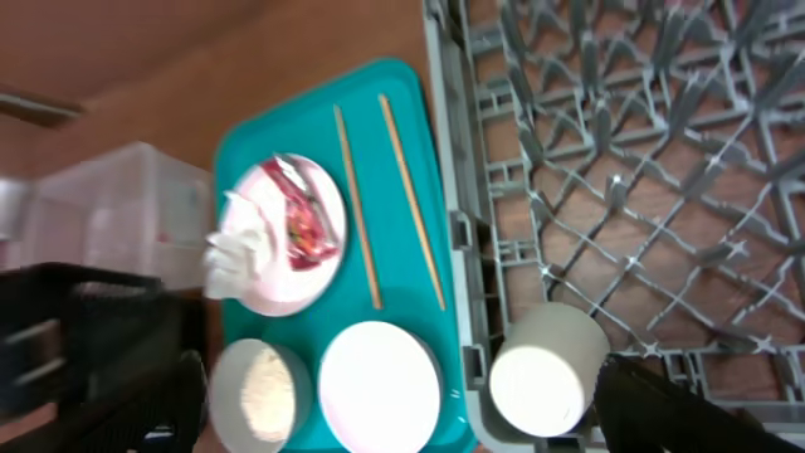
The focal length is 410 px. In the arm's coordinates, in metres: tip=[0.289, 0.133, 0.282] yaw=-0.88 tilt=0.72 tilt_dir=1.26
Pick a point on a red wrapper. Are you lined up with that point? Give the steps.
Red wrapper: at (311, 251)
Where the gripper would land if it went straight down: (530, 319)
Gap right in the image ≈ -0.239 m
Gap up in the image ≈ 0.061 m
Image right, in the arm's axes = (cos(yaw), sin(yaw)) = (cos(-0.88), sin(-0.88)) = (0.637, -0.771)
Image up, in the arm's axes = (-sin(yaw), cos(yaw)) = (0.771, 0.637)
Move = gap right * image right + gap up * image up = -0.239 * (0.637, -0.771) + 0.061 * (0.771, 0.637) = (-0.105, 0.223) m
Target = tip + move = (0.289, 0.133) + (-0.105, 0.223) = (0.184, 0.356) m
Length of the move = sqrt((-0.105)^2 + 0.223^2) = 0.246 m
Lined up (within 0.02 m)? 0.246 >= 0.02, so no
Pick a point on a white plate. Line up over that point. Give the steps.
White plate: at (379, 375)
Where the gripper would land if it went straight down: (530, 319)
Gap right in the image ≈ -0.152 m
Gap up in the image ≈ -0.061 m
Image right, in the arm's axes = (cos(yaw), sin(yaw)) = (cos(-0.88), sin(-0.88)) = (0.637, -0.771)
Image up, in the arm's axes = (-sin(yaw), cos(yaw)) = (0.771, 0.637)
Move = gap right * image right + gap up * image up = -0.152 * (0.637, -0.771) + (-0.061) * (0.771, 0.637) = (-0.144, 0.078) m
Target = tip + move = (0.289, 0.133) + (-0.144, 0.078) = (0.145, 0.211) m
Length of the move = sqrt((-0.144)^2 + 0.078^2) = 0.164 m
Already lined up (within 0.02 m)? 0.164 >= 0.02, so no
